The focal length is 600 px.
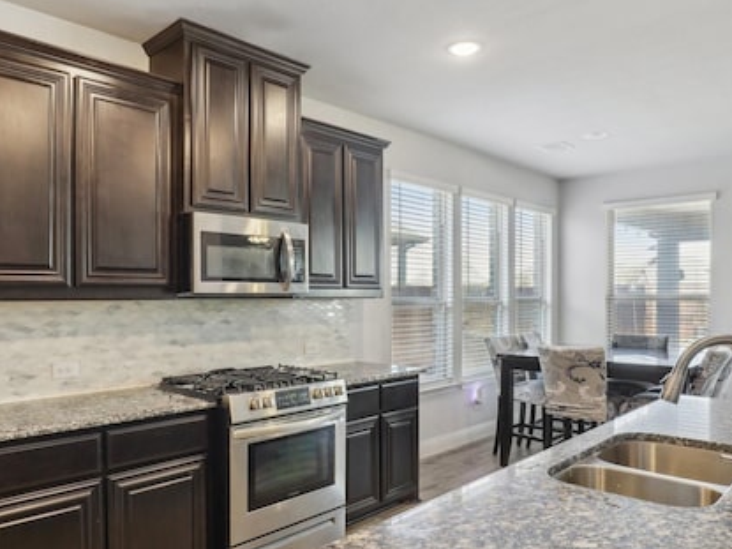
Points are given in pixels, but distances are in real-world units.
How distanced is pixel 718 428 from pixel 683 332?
14.2 ft

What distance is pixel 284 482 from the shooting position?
9.52 feet

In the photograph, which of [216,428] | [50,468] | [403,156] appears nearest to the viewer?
[50,468]

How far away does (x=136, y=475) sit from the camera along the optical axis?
243cm

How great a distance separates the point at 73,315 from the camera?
2.84 m

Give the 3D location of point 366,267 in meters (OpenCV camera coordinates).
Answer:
(0.00, -0.04, 3.99)

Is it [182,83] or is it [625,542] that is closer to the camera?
[625,542]

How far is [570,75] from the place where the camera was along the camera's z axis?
3663 mm

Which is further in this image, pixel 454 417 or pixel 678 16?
pixel 454 417

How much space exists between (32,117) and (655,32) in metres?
2.92

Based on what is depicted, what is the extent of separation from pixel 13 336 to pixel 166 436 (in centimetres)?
85

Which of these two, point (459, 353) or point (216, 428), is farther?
point (459, 353)

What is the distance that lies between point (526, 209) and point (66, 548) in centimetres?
522

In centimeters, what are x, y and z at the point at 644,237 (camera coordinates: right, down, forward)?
(282, -37, 629)

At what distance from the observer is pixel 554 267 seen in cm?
676

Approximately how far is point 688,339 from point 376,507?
3960 mm

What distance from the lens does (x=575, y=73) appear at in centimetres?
363

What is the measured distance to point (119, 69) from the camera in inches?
106

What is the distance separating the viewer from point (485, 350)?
18.7ft

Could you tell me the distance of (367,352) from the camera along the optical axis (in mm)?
4472

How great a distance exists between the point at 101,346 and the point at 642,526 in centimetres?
252

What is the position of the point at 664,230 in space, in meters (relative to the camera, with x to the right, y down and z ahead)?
(2.95, -0.43, 6.17)

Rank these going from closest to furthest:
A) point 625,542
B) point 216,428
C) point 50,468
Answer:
point 625,542 → point 50,468 → point 216,428
